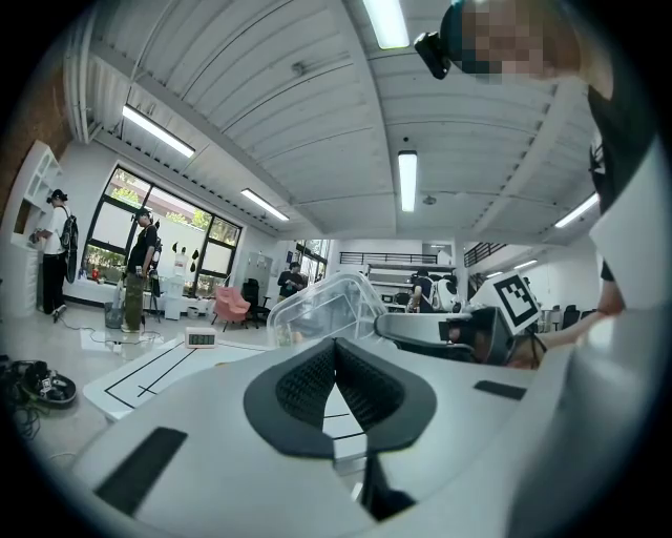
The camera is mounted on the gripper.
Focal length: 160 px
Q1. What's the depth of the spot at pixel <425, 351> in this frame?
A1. Approximately 0.14 metres

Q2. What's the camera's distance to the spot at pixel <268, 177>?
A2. Approximately 2.40 metres

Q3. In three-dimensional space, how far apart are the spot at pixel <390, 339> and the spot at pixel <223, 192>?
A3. Approximately 4.16 metres

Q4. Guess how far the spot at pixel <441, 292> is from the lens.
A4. Approximately 1.66 metres

